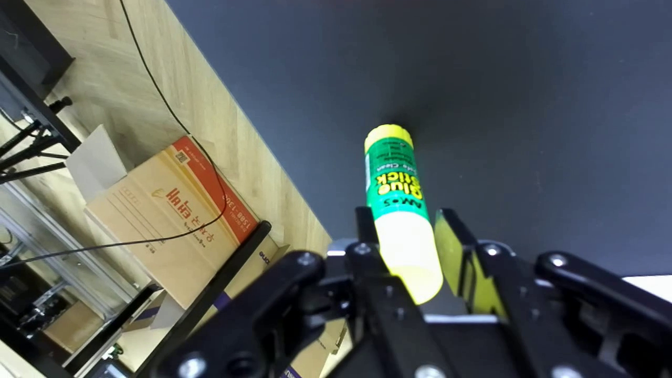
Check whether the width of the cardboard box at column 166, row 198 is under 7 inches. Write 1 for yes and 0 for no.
0

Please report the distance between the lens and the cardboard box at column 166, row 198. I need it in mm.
Looks like 1179 millimetres.

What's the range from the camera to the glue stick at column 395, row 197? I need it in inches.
It's about 7.0 inches away.

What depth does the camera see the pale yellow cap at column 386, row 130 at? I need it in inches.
It's about 9.2 inches away.

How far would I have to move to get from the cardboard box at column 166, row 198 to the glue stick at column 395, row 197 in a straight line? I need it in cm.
That's roughly 114.2 centimetres.

